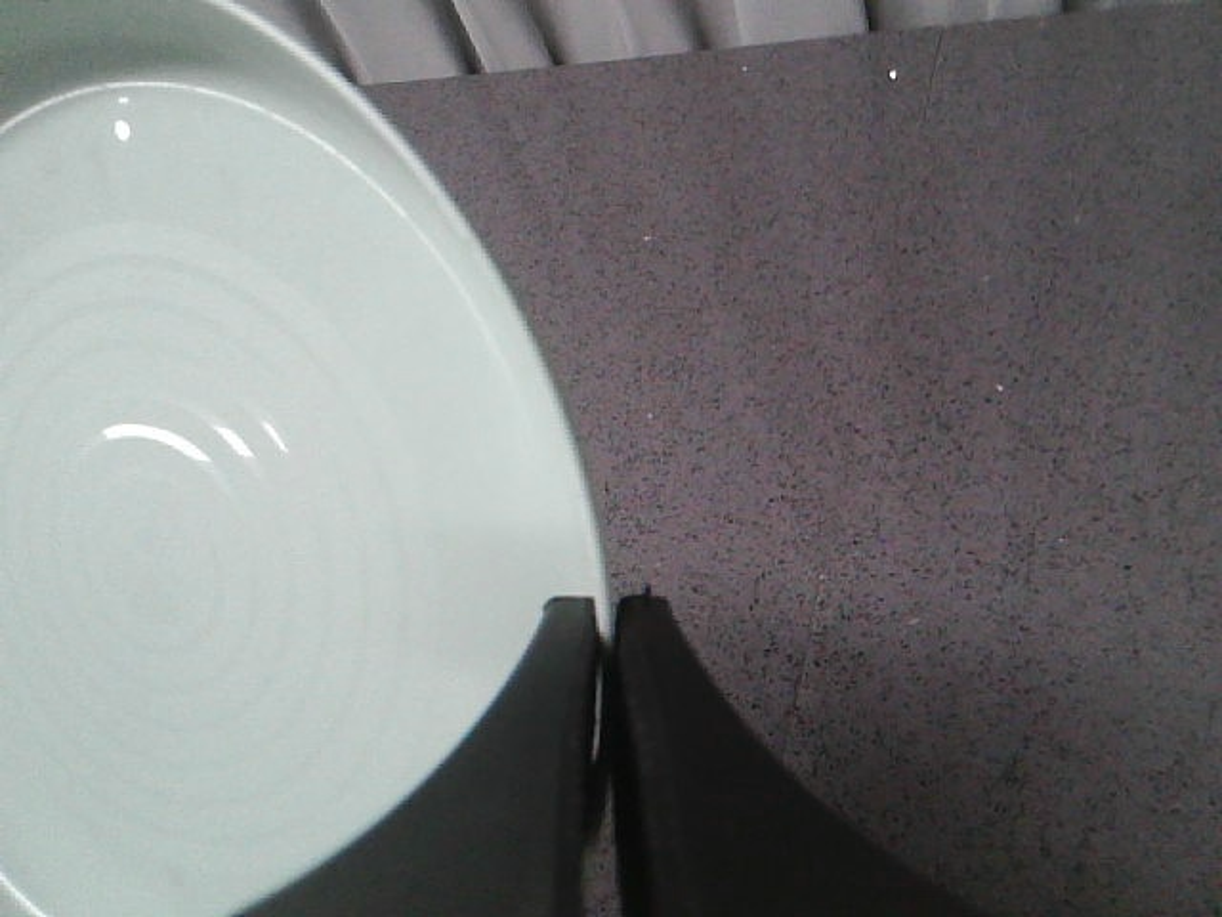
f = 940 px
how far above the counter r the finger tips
The drop is 278 mm.
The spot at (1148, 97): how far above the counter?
Its height is 0 mm.
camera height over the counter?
The camera is at 386 mm.
